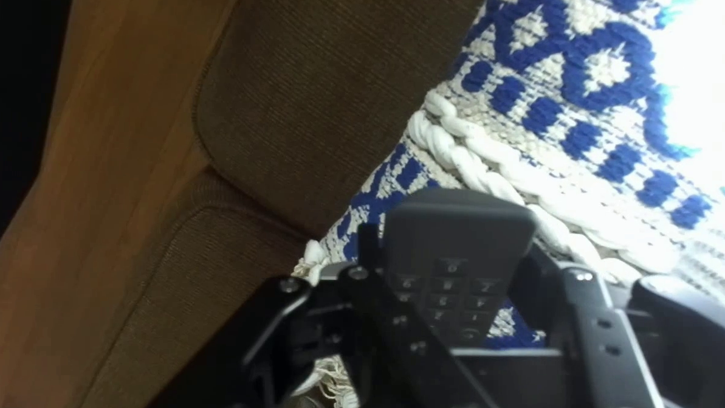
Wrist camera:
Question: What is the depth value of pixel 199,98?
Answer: 40.6 centimeters

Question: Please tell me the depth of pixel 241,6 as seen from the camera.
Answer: 36.3 centimeters

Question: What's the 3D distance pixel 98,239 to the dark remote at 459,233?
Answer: 111.2 centimeters

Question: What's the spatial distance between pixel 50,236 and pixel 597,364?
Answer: 124.0 centimeters

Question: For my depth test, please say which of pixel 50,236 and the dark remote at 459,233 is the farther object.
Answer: Pixel 50,236

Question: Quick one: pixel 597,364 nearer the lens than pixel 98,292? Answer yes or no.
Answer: Yes

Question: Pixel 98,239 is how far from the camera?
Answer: 103.5 centimeters

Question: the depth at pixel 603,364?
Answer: 8.5 centimeters

